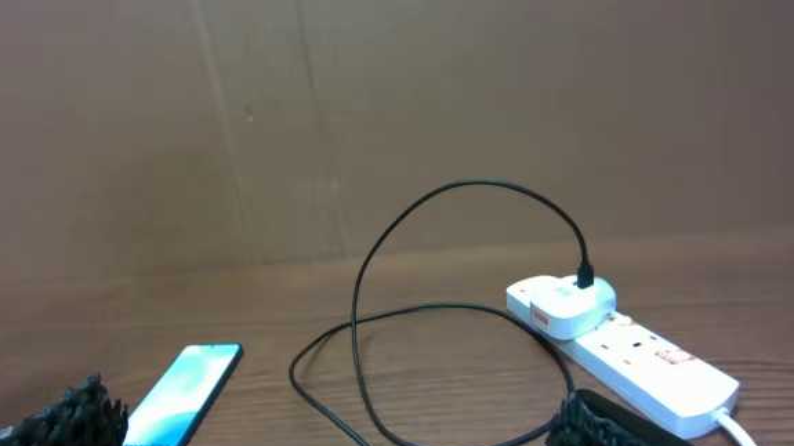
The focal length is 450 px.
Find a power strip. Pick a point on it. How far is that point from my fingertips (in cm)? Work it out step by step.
Where the fingertips would meet: pixel (347, 411), depth ≈ 9.5 cm
Power strip: pixel (670, 384), depth ≈ 32.3 cm
Ahead = object depth − fingertip depth = 32.3 − 9.5 = 22.8 cm
Right of the fingertips ≈ 23.4 cm
Down from the fingertips ≈ 6.5 cm
Straight-line distance = √(ahead² + right² + down²) = √(22.8² + 23.4² + 6.5²) = 33.3 cm
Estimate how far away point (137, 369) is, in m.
0.51
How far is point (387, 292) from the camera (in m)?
0.56
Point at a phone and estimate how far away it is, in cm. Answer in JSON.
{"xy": [169, 413], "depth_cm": 42.2}
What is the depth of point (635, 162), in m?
0.55
